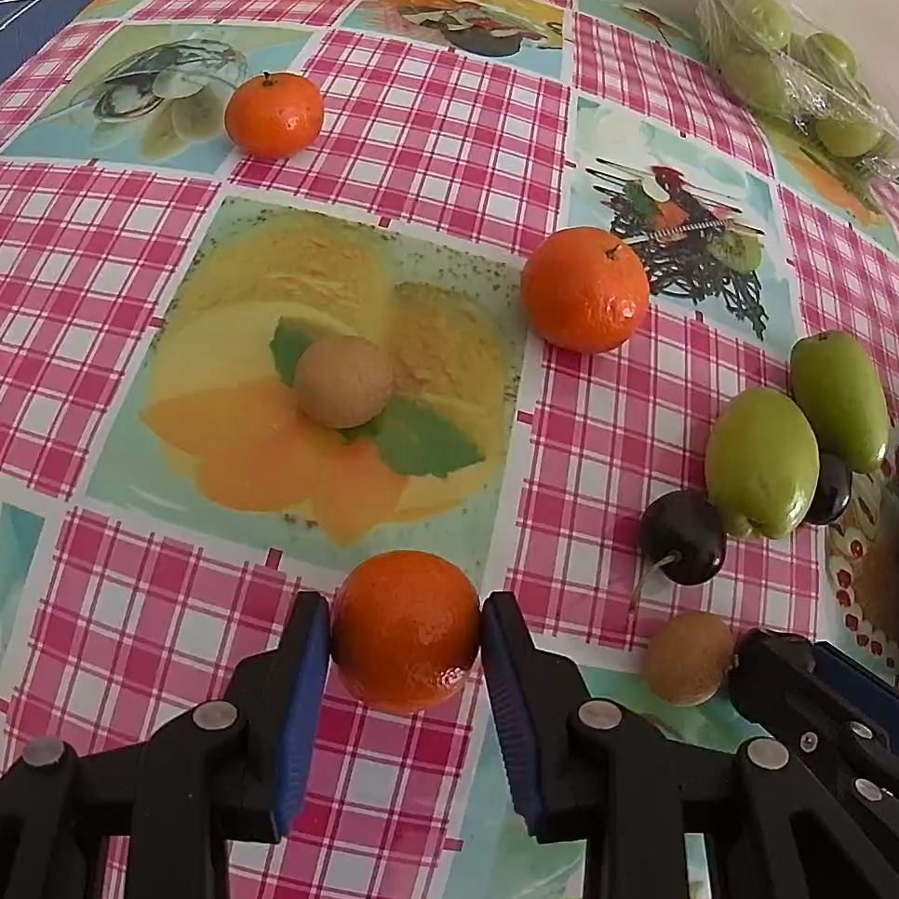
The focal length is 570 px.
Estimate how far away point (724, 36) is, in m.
0.241
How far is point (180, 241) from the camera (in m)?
0.175
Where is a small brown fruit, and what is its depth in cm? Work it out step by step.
Location: (342, 380)
Opposite edges: (294, 382), (391, 382)
Span in pixels = 391 - 294 = 97 px
True span ≈ 2.5 cm
Distance from the camera = focal length * true span / span in pixels = 570 * 2.5 / 97 = 14.7 cm
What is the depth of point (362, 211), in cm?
18.7
